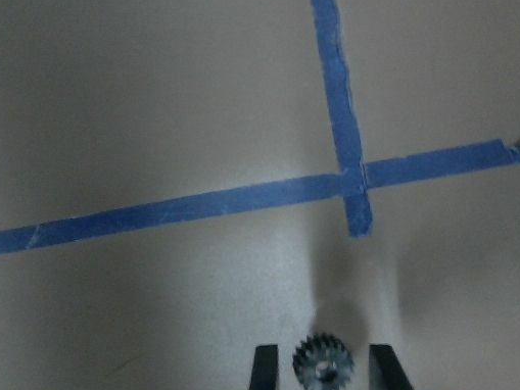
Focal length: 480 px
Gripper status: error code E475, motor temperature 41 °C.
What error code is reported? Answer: The error code is E475.
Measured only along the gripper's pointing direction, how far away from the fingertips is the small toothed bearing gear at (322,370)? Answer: 2.9 cm
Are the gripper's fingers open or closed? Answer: The gripper's fingers are open.
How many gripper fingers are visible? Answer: Two gripper fingers are visible.
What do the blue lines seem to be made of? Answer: Blue adhesive tape
